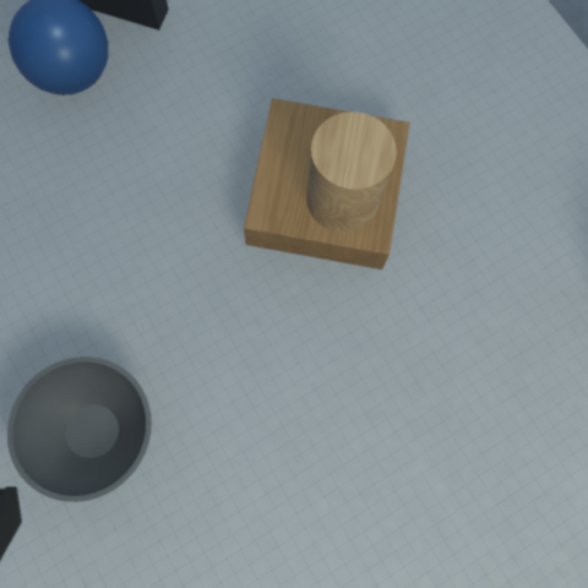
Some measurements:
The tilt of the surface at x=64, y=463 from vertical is 43 deg.
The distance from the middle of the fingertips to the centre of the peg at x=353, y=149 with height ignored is 190 mm.
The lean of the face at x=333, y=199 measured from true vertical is 0 deg.
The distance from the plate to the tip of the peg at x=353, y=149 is 68 mm.
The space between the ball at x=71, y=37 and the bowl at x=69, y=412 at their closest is 190 mm.
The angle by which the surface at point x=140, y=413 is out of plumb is 33 deg.
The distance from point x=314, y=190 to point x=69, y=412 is 210 mm.
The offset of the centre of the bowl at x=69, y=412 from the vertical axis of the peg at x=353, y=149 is 219 mm.
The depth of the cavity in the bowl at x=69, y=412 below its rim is 29 mm.
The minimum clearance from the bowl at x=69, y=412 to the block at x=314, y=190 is 117 mm.
